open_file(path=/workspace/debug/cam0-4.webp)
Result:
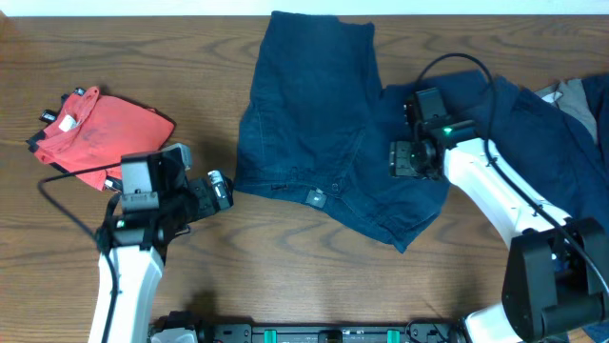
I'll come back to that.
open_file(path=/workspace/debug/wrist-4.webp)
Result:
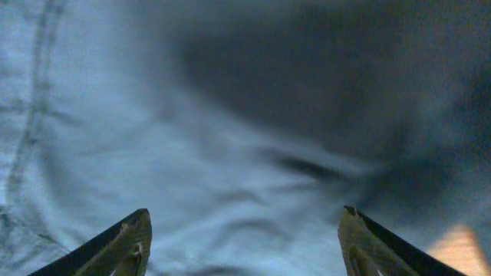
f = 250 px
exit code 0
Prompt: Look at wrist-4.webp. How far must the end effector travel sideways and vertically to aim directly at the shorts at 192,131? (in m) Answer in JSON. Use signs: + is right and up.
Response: {"right_m": -0.031, "up_m": 0.012}

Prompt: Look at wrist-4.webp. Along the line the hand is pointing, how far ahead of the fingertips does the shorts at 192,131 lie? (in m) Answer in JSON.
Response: {"result_m": 0.065}

